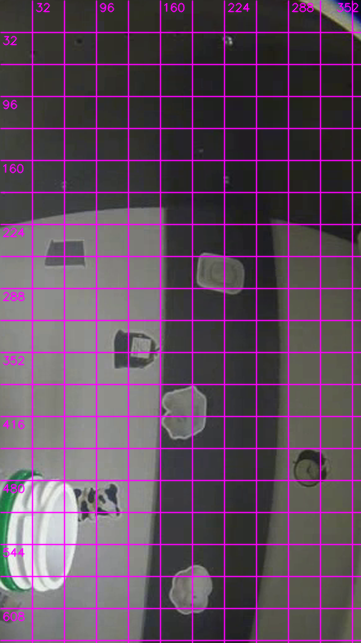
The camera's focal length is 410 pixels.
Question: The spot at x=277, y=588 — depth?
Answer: 29 centimeters

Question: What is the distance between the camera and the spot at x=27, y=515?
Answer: 9 centimeters

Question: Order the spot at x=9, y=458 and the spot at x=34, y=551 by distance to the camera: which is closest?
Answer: The spot at x=34, y=551

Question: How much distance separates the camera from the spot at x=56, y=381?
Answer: 35 centimeters

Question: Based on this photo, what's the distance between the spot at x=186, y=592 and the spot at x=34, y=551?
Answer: 28 centimeters

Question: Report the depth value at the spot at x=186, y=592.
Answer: 29 centimeters

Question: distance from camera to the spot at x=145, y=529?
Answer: 31 centimeters

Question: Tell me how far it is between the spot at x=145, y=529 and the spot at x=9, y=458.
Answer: 17 centimeters

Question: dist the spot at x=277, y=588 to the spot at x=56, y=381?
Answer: 30 centimeters

